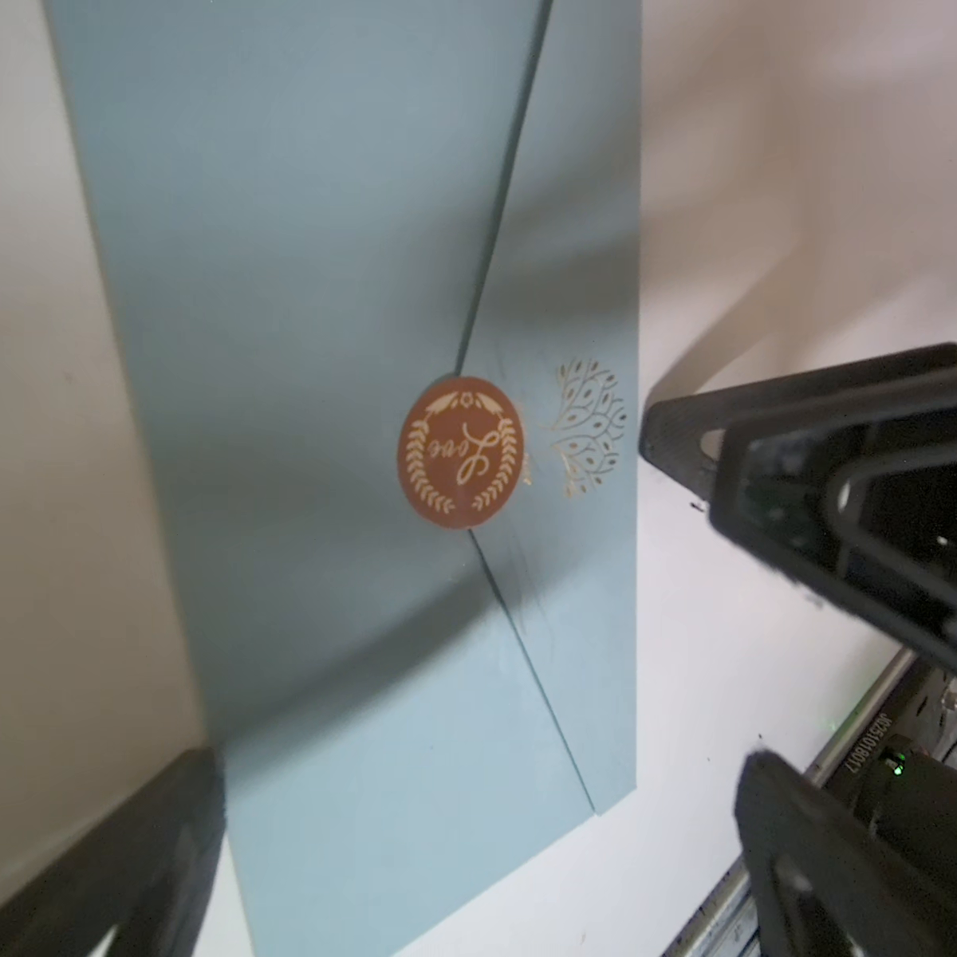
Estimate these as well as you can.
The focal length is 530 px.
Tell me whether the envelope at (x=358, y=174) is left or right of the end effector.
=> left
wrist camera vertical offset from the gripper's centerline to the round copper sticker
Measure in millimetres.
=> up by 42 millimeters
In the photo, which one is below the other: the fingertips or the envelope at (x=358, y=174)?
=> the fingertips
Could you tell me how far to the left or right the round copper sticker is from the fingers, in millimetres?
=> left by 5 millimeters
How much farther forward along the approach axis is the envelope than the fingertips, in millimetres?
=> 42 millimeters
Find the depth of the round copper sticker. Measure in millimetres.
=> 114 millimeters
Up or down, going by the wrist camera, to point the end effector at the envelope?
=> up
